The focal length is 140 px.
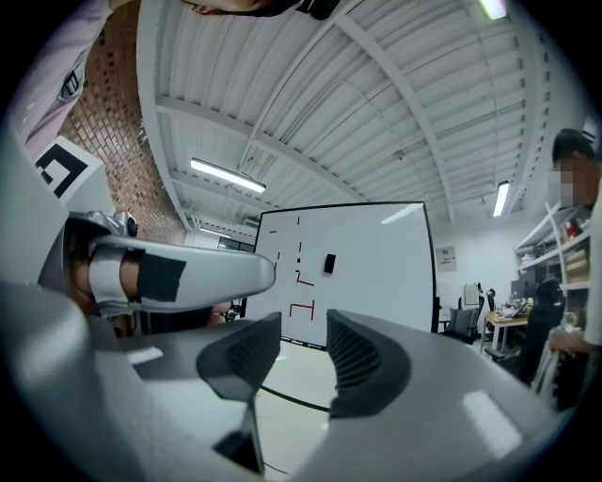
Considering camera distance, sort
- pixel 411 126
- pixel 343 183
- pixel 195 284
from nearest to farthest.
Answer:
pixel 195 284, pixel 411 126, pixel 343 183

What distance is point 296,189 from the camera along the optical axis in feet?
9.13

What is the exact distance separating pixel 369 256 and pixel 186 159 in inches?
125.96

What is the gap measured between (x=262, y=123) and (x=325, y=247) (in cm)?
173.3

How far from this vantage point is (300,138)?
1661 millimetres

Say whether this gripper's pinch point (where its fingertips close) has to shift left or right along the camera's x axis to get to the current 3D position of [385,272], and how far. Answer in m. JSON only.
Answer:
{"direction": "right", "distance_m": 0.460}

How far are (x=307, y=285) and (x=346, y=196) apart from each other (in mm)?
2093

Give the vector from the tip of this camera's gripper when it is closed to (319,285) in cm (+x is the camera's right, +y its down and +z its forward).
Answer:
(11.0, 22.0, 70.5)

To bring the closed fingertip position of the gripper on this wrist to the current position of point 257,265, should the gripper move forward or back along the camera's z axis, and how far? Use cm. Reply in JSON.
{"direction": "back", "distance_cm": 2.4}

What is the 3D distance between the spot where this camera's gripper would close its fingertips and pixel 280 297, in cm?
84.7

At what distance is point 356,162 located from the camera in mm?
1917

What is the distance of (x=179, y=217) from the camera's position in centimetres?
341.4

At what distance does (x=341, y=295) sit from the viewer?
747 millimetres

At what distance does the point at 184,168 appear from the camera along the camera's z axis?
2.22 m

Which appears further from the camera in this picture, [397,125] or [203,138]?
[203,138]

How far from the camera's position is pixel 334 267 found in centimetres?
80.9

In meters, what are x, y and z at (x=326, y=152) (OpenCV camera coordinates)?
(0.360, -1.247, 1.843)

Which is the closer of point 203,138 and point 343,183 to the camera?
point 203,138

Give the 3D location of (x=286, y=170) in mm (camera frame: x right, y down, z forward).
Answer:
(-264, -1175, 2279)

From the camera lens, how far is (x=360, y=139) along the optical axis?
1536 millimetres

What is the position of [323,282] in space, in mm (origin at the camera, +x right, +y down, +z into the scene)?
(125, 255, 807)

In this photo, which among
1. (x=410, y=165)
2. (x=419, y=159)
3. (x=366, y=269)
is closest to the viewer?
(x=366, y=269)

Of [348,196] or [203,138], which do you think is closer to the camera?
[203,138]

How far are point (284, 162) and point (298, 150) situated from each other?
0.34m

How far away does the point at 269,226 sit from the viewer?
42.97 inches

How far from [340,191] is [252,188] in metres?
1.48

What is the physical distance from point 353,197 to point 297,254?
2035mm
